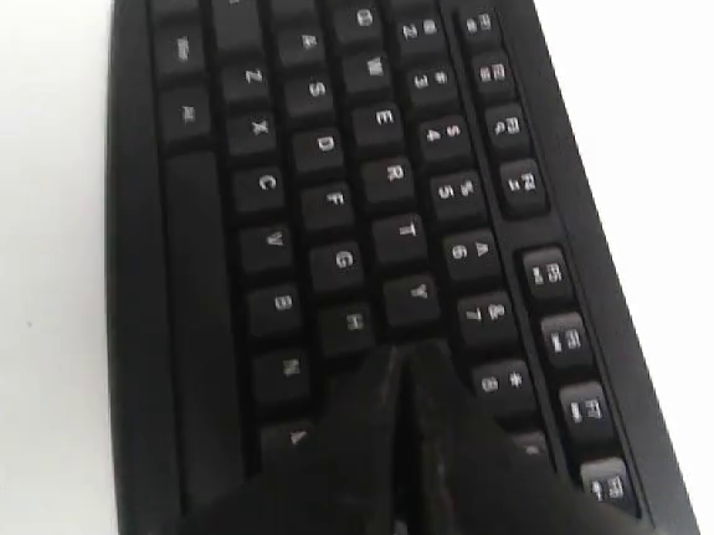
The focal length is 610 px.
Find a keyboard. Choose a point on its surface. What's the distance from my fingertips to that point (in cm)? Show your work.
Where the fingertips would meet: at (404, 421), depth ≈ 12.0 cm
Keyboard: at (345, 174), depth ≈ 18.3 cm
Ahead = object depth − fingertip depth = 18.3 − 12.0 = 6.3 cm
Right of the fingertips ≈ -1.7 cm
Down from the fingertips ≈ -5.6 cm
Straight-line distance = √(ahead² + right² + down²) = √(6.3² + (-1.7)² + (-5.6)²) = 8.6 cm
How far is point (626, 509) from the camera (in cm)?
15.0
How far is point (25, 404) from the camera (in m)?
0.18
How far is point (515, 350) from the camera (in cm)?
16.3
